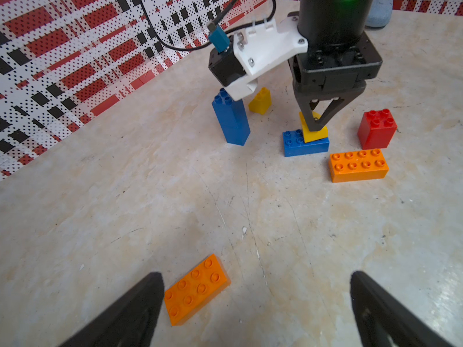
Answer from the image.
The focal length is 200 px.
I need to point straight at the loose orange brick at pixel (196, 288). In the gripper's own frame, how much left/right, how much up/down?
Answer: 6.0cm to the left, then 10.3cm down.
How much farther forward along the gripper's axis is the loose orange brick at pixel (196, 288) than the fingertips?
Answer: 6.6cm.
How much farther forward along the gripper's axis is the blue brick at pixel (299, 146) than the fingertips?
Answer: 20.0cm.
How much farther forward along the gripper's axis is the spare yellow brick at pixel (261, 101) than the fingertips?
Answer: 29.1cm.
